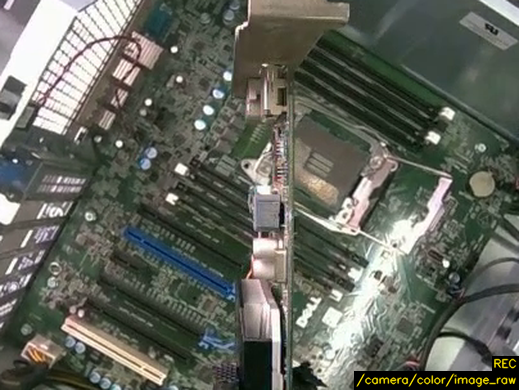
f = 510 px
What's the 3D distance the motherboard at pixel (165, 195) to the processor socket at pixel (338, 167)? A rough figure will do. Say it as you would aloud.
thirteen centimetres
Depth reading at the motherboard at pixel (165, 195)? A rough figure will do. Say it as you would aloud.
thirty-eight centimetres
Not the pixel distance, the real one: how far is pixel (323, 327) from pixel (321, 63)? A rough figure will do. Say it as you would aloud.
twenty centimetres
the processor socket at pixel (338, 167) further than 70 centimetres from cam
nope
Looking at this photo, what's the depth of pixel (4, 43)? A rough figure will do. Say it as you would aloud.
thirty-nine centimetres
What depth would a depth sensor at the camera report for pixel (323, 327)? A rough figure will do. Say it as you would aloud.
thirty-nine centimetres
